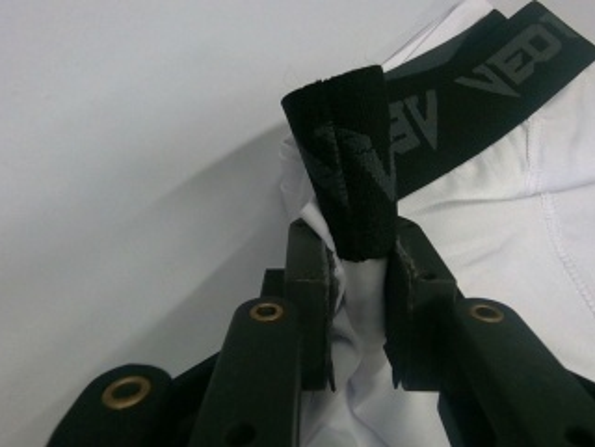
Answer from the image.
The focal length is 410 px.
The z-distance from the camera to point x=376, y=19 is 17.8 cm.
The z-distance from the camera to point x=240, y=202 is 12.6 cm.
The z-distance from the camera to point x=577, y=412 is 4.8 cm.
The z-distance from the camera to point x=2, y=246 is 10.9 cm.
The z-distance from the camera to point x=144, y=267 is 11.3 cm.
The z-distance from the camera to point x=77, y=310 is 10.5 cm.
